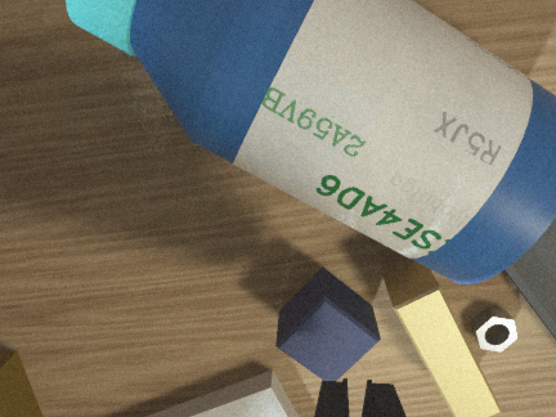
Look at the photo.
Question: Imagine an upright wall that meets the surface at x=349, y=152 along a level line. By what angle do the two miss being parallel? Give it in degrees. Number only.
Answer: 75

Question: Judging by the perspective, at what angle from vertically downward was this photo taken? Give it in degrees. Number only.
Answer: 18

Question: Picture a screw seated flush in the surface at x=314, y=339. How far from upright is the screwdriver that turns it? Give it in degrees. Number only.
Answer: 0

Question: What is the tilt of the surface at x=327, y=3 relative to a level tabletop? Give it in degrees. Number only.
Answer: 35

